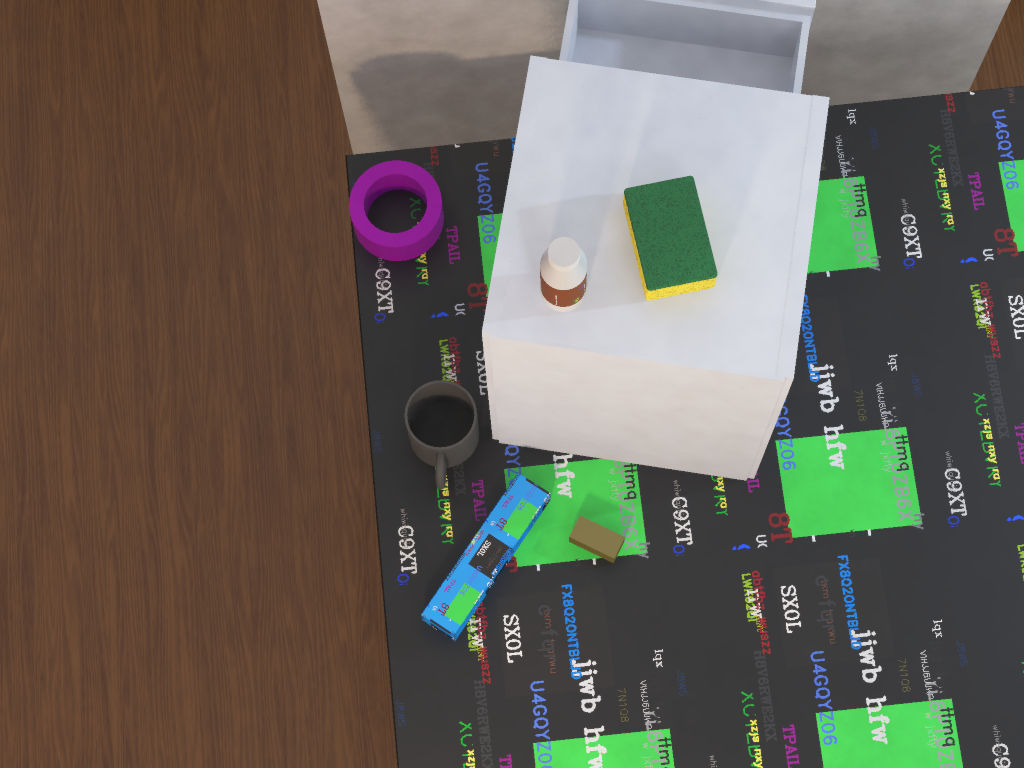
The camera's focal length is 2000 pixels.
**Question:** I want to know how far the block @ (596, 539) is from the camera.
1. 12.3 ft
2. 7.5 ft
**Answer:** 2

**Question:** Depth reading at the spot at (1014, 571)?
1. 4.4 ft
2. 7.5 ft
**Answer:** 2

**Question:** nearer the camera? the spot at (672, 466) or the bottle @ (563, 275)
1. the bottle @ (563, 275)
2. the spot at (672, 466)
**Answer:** 1

